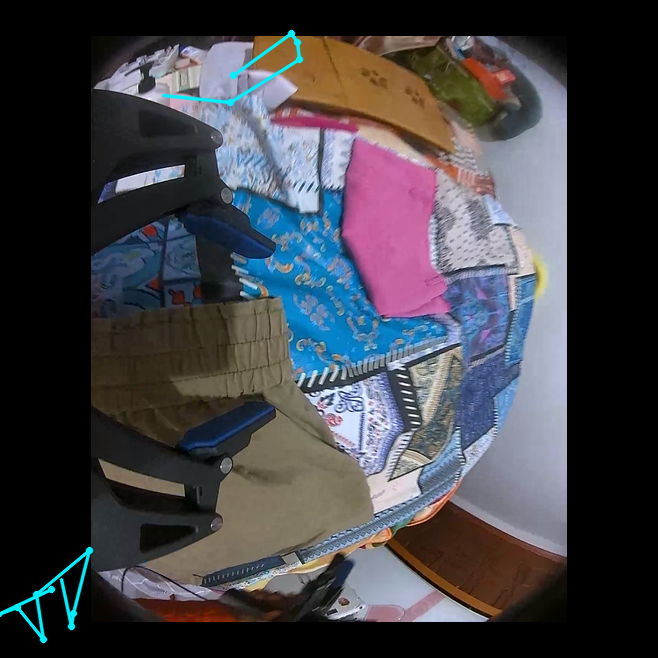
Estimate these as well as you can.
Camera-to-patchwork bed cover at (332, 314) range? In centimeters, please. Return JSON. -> {"answer_cm": 20.2}
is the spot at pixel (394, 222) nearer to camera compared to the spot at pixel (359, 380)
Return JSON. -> {"answer": false}
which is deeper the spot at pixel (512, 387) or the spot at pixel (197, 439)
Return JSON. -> {"answer": "spot at pixel (512, 387)"}
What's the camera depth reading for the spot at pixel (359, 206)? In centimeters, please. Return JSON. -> {"answer_cm": 24.8}
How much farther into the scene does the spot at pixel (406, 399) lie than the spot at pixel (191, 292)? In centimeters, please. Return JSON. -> {"answer_cm": 11.3}
